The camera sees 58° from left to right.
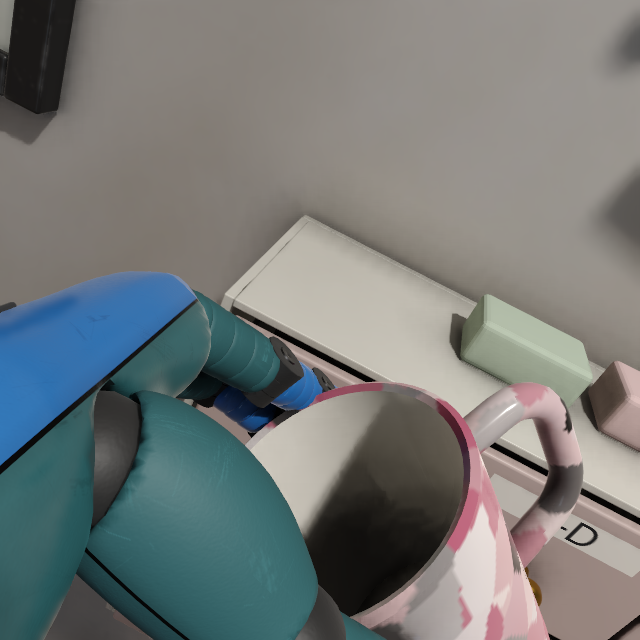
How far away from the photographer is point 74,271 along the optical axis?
1.645ft

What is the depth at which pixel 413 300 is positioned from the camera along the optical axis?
0.378 metres

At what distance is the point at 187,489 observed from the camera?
0.081 m

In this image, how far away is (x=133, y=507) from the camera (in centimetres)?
7.8

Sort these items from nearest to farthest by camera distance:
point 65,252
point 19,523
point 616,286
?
point 19,523
point 616,286
point 65,252

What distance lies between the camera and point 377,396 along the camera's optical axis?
0.176 m

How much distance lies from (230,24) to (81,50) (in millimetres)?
117

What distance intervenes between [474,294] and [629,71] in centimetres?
16.6

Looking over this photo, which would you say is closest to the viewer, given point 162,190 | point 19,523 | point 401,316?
point 19,523

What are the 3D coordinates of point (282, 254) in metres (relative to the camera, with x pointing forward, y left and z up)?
(0.355, 0.023, 0.041)

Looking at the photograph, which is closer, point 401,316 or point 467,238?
point 401,316

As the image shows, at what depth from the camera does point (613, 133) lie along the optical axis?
0.351 metres

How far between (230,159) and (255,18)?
0.095m

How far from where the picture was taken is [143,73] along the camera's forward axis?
1.341ft

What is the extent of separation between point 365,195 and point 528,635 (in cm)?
30.5

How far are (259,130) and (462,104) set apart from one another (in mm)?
139

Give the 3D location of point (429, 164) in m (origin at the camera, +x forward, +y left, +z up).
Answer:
(0.386, -0.074, 0.105)

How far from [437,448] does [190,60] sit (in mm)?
335

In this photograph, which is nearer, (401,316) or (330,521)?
(330,521)

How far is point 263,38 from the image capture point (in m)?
0.378

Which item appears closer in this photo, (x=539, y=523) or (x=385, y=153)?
(x=539, y=523)

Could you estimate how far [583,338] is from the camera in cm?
41.1

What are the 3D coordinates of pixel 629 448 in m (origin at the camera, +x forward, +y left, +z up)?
(0.334, -0.180, -0.075)
